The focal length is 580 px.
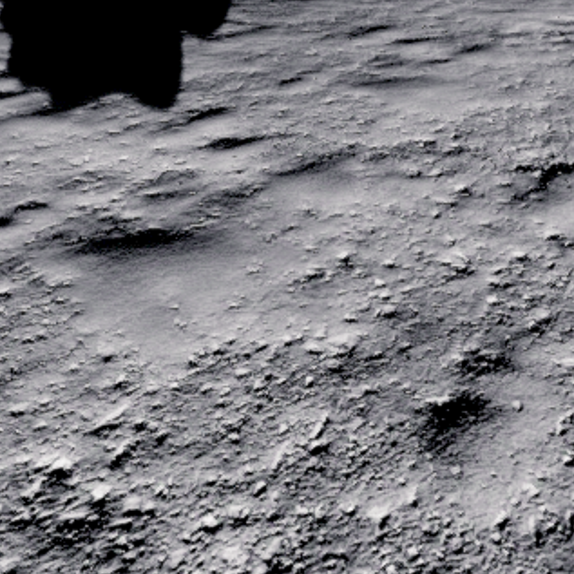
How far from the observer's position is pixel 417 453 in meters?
2.81

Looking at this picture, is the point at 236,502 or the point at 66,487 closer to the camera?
the point at 236,502

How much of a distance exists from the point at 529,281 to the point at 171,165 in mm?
3661

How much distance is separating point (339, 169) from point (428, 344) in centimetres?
242

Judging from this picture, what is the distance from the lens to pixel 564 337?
3201mm

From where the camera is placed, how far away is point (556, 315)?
3342 millimetres

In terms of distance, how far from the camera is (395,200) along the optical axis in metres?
4.68

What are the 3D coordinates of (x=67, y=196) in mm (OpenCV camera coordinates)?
(-1930, -848, 5467)

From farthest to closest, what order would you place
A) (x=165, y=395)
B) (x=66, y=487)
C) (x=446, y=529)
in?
(x=165, y=395), (x=66, y=487), (x=446, y=529)

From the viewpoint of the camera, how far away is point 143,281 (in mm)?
4255

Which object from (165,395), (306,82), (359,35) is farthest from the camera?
(359,35)

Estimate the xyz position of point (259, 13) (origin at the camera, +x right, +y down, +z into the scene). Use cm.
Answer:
(-54, -538, 1092)

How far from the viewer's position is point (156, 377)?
3.51 m

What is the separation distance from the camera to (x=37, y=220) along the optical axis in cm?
514

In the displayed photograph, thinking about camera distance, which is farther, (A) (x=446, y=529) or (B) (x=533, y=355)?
(B) (x=533, y=355)

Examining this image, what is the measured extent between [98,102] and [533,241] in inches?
238

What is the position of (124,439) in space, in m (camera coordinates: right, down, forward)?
(-0.79, 0.73, 3.20)

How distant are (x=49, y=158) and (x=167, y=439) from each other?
4239 mm

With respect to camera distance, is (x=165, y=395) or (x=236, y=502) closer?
(x=236, y=502)

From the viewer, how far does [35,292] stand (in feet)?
14.2

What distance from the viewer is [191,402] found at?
3310 millimetres

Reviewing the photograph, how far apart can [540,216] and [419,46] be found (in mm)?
5096

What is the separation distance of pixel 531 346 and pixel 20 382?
2888 millimetres
